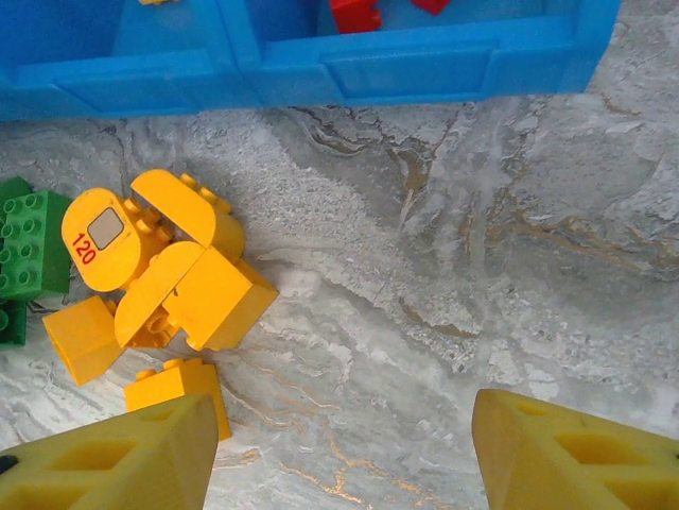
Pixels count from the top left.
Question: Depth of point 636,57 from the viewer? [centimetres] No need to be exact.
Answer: 20 cm.

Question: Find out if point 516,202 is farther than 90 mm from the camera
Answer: Yes.

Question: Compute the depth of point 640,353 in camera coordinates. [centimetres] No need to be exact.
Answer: 17 cm.

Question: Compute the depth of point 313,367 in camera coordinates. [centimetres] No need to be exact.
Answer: 21 cm.

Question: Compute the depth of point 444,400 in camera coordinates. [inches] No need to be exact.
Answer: 7 in.

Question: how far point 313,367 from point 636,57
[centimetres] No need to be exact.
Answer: 22 cm.

